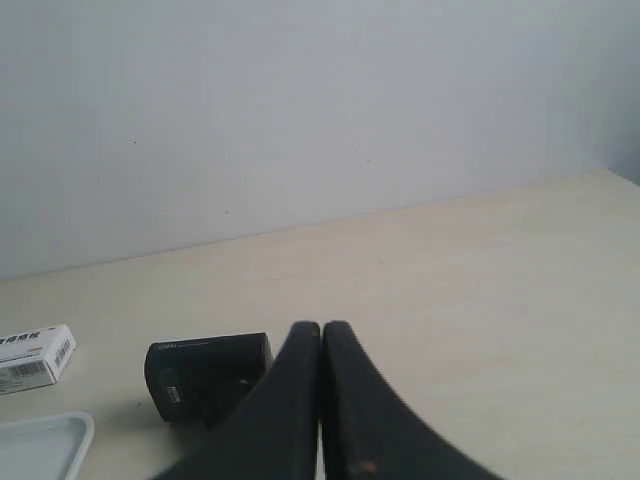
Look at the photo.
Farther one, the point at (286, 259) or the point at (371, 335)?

The point at (286, 259)

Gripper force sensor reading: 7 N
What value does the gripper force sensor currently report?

The gripper force sensor reports 7 N.

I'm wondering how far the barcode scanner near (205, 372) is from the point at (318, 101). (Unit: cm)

38.6 centimetres

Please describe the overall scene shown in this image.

The image shows a pale, light wood-toned tabletop set against a plain grey-white wall. A few objects are gathered towards the left side, while the right side of the surface is empty. Dark gripper fingers extend into the view from the bottom edge.

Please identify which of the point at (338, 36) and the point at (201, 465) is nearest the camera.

The point at (201, 465)

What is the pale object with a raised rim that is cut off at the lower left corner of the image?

A white tray

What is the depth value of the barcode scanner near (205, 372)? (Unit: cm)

37.5 centimetres

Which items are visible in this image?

A small white box, a black device with a rounded body, part of a pale tray, a tabletop, a wall and dark gripper fingers are visible.

